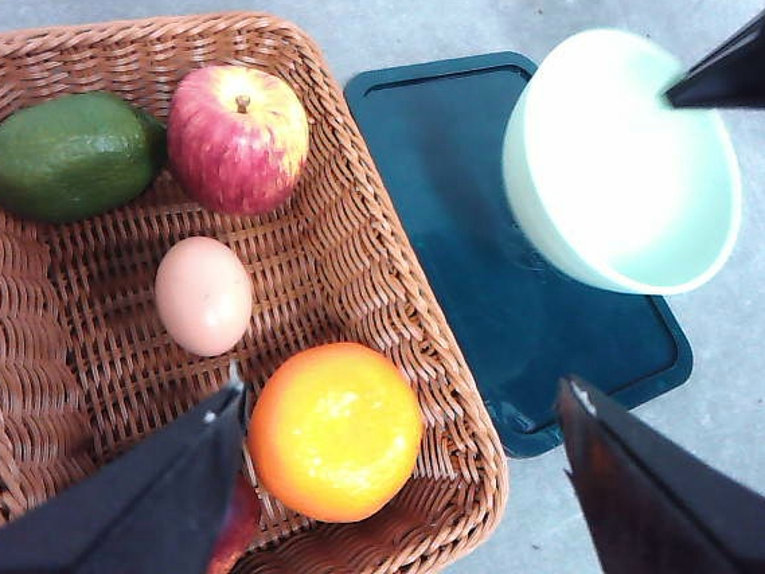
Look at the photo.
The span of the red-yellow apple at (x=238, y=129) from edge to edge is 0.07 meters.
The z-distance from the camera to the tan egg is 0.29 meters.
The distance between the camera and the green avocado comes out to 0.28 meters.
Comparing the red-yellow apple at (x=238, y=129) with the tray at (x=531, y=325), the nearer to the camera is the red-yellow apple.
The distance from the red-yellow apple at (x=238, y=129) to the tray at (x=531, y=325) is 0.22 meters.
